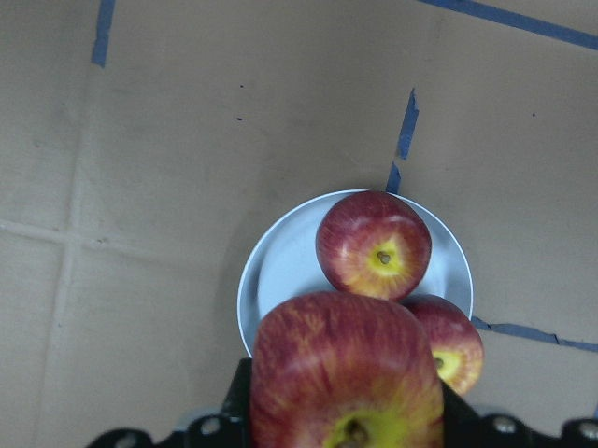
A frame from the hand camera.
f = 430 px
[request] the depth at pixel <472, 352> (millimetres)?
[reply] It's about 291 millimetres away.
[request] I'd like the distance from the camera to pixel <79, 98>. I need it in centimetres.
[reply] Close to 31.6 centimetres.
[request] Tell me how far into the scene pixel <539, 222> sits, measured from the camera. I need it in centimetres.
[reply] About 35.0 centimetres from the camera.
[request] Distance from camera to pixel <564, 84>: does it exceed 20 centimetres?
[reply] Yes
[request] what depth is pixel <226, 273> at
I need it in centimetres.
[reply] I'd estimate 34.4 centimetres.
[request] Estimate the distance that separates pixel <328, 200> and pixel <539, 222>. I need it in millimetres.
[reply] I'd say 177 millimetres.
